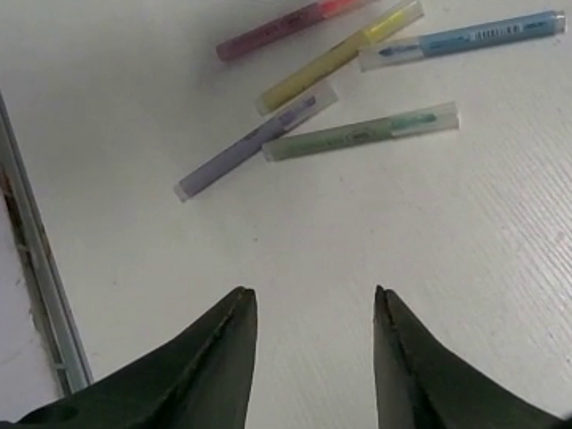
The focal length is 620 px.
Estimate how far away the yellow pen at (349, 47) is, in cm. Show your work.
Real size ≈ 11.8 cm
Opposite edges: (258, 107), (420, 3)
Size in pixels = √((420 - 258)² + (107 - 3)²) = 193 px
Depth = focal length · real size / size in pixels = 620 · 11.8 / 193 = 37.9 cm
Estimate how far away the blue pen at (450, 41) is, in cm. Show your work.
Real size ≈ 12.0 cm
Opposite edges: (359, 59), (565, 20)
Size in pixels = √((565 - 359)² + (59 - 20)²) = 210 px
Depth = focal length · real size / size in pixels = 620 · 12.0 / 210 = 35.4 cm
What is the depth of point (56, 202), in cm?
43.7
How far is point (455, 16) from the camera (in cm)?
37.4
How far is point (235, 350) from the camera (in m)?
0.124
